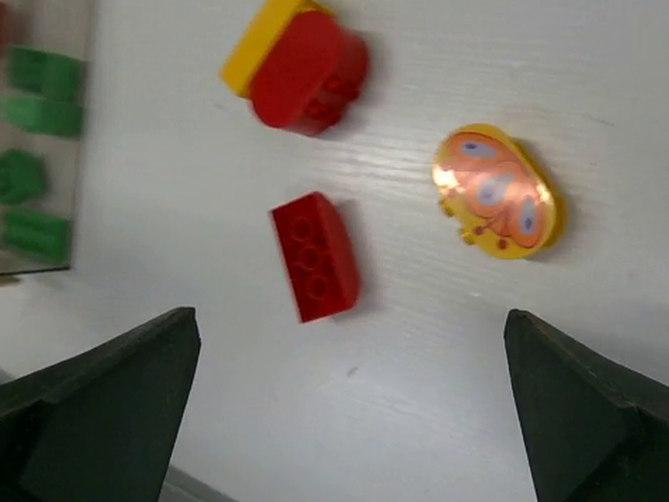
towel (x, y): no towel in view
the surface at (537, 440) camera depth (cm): 12
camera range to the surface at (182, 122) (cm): 36
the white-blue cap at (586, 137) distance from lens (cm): not in the image
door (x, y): door not visible
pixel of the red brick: (316, 257)
